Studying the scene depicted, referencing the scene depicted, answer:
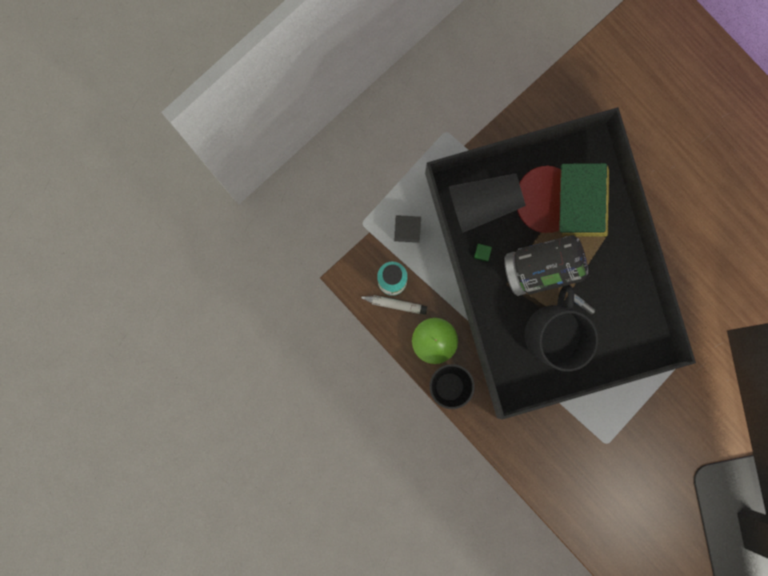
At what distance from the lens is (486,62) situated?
3.253m

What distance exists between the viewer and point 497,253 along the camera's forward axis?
246.2 centimetres

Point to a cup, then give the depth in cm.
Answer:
(486,200), 231.9 cm

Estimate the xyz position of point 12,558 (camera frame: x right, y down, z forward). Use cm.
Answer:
(-75.5, 54.8, 319.3)

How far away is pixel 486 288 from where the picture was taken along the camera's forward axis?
8.066 feet

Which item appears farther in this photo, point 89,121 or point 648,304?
point 89,121

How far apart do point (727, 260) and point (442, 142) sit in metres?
0.485

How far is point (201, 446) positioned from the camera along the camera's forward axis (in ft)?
10.515

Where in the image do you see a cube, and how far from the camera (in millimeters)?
(482, 253), 2440 millimeters

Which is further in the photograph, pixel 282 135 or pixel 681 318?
pixel 282 135

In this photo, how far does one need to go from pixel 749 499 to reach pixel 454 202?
656mm

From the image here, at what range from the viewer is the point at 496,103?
3247mm

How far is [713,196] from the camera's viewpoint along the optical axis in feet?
8.105

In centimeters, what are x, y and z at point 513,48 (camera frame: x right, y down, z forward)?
(26.8, -49.6, 325.5)

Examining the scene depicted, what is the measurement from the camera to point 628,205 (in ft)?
8.090

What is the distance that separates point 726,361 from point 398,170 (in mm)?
999

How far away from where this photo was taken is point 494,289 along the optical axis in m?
2.459

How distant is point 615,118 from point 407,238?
365 millimetres
